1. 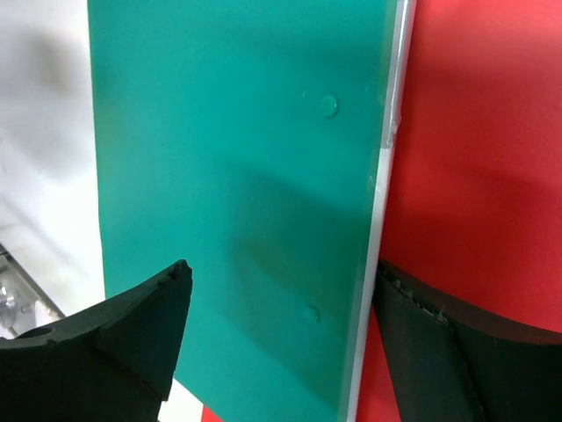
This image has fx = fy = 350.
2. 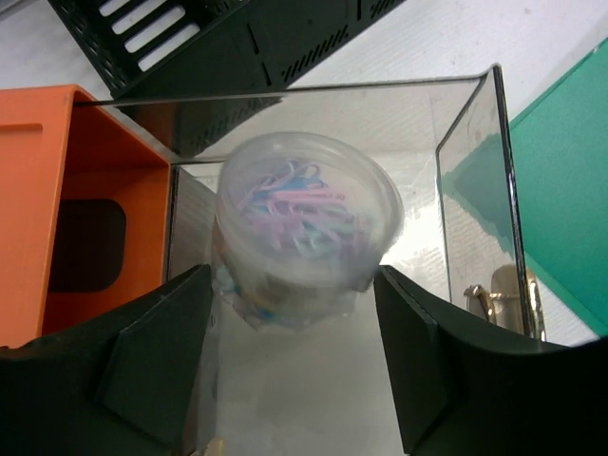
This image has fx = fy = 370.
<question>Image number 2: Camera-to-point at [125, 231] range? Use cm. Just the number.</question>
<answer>18.1</answer>
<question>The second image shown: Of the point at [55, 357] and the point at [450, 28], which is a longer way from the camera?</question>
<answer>point at [450, 28]</answer>
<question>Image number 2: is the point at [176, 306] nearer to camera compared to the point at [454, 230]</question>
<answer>Yep</answer>
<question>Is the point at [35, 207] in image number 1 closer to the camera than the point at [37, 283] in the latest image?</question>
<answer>Nope</answer>
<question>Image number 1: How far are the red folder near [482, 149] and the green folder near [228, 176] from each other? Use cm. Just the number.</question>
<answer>10.8</answer>
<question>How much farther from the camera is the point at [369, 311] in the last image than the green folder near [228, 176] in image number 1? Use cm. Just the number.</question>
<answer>7.3</answer>
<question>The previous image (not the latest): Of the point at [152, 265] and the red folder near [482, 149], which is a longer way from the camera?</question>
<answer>point at [152, 265]</answer>
